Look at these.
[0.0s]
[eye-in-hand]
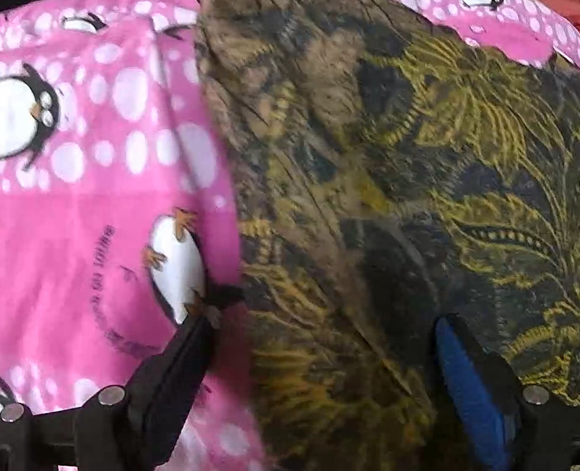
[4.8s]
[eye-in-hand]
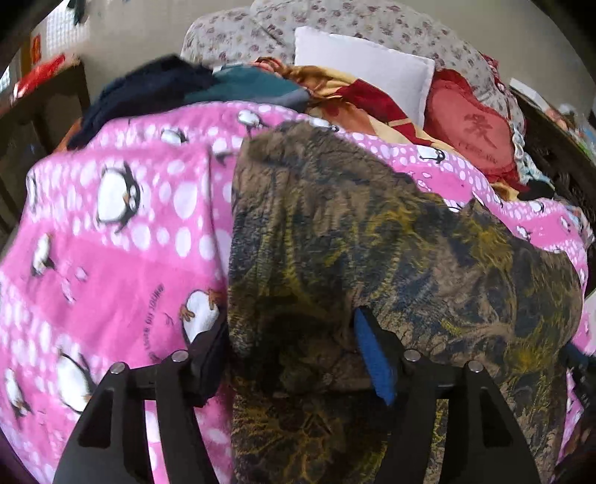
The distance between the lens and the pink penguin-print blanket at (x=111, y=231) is 12.1 cm.
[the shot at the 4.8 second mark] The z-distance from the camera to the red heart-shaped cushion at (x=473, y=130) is 44.9 cm.
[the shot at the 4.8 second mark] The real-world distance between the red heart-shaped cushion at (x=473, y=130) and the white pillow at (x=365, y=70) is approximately 35.8 cm.
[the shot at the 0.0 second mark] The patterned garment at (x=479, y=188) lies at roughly 12.4 cm from the camera.
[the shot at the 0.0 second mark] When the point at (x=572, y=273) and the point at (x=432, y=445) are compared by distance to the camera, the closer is the point at (x=432, y=445).
